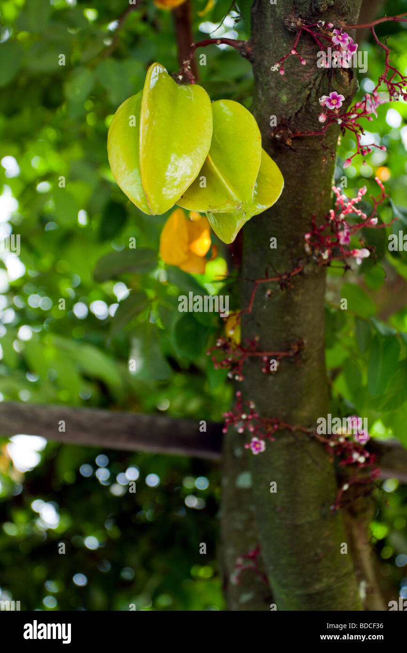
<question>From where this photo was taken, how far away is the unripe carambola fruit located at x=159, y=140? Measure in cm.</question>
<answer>52.8</answer>
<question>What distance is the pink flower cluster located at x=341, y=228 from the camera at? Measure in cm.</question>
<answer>65.1</answer>
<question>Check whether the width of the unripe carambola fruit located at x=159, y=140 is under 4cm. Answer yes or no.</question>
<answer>No</answer>
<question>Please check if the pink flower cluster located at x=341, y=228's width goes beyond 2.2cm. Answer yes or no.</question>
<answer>Yes</answer>
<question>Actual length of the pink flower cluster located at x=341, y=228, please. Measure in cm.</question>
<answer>7.5</answer>
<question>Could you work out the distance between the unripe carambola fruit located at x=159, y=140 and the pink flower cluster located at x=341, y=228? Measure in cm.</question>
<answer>18.6</answer>
